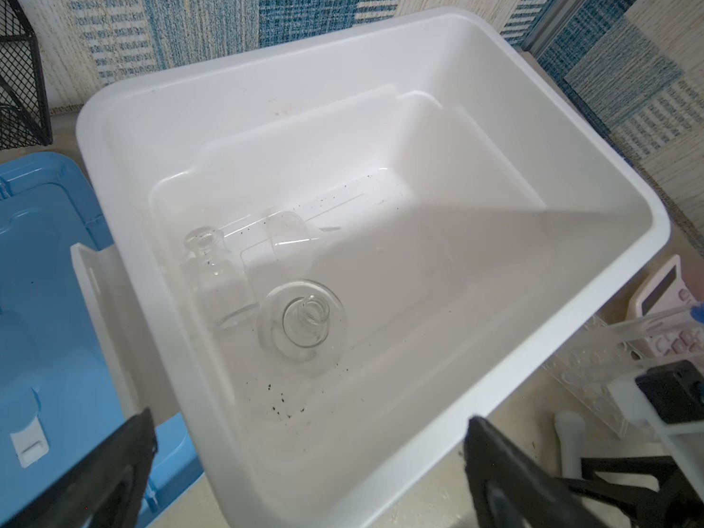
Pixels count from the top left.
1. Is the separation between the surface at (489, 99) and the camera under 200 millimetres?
No.
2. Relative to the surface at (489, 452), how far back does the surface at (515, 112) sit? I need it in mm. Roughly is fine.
201
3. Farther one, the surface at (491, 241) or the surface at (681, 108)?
surface at (681, 108)
